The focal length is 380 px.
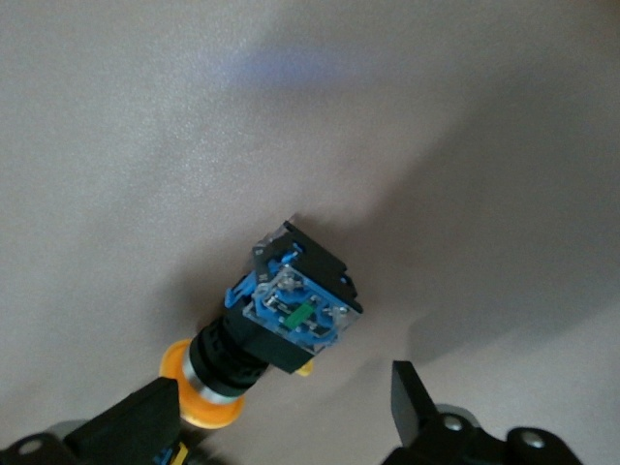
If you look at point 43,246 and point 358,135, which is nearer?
point 358,135

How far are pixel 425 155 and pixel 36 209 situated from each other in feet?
0.505

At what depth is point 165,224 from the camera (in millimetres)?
148

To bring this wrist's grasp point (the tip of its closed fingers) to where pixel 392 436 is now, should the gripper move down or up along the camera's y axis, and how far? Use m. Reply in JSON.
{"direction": "down", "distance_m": 0.036}

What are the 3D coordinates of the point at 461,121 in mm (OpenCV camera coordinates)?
(51, -39, 128)

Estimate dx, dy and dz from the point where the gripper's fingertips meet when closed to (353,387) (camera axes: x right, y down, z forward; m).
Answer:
(0.029, 0.009, 0.004)

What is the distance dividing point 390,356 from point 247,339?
6.5 centimetres

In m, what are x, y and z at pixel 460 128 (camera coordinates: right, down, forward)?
(0.051, -0.036, 0.129)

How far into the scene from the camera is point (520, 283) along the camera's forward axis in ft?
0.477

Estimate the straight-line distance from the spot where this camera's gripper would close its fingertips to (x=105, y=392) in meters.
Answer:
0.092

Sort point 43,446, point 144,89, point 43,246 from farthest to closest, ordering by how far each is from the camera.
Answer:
1. point 43,246
2. point 144,89
3. point 43,446

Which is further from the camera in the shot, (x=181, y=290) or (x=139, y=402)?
(x=181, y=290)

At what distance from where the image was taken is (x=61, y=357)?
0.572ft

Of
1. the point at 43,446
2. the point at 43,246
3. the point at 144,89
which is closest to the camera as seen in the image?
the point at 43,446

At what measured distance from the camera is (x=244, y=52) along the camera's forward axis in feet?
0.411

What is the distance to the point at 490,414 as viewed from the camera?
0.167 metres

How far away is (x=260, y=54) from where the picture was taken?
125 mm

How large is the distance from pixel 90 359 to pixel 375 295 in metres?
0.135

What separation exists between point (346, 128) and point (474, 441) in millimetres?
103

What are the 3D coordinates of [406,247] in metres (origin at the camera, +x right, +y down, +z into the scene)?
(0.036, 0.005, 0.144)

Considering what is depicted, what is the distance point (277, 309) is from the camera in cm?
12.6

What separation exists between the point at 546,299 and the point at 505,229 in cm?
3.6

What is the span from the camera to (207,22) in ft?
0.404

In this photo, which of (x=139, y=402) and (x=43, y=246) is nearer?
(x=139, y=402)

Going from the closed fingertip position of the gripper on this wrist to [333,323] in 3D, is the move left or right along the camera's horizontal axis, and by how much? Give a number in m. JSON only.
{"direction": "right", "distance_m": 0.018}

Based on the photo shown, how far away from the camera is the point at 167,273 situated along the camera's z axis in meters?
0.156

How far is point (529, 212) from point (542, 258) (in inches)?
0.77
